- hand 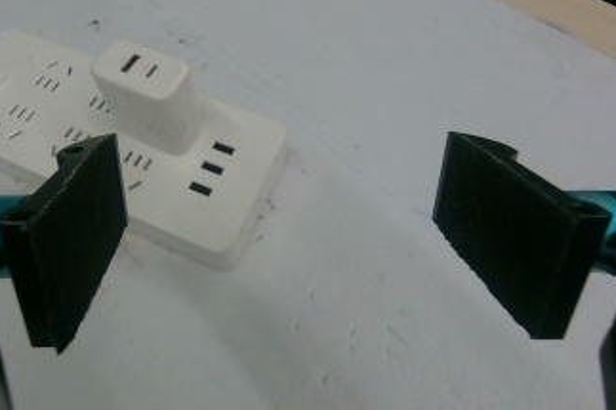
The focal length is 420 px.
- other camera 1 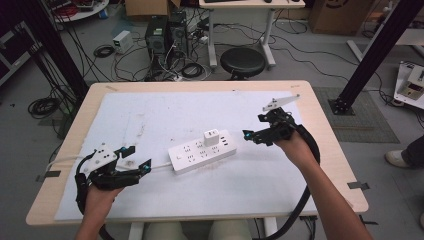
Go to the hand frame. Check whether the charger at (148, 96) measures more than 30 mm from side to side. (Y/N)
Y
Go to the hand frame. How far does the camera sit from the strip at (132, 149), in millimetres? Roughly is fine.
The strip at (132, 149) sits about 236 mm away.
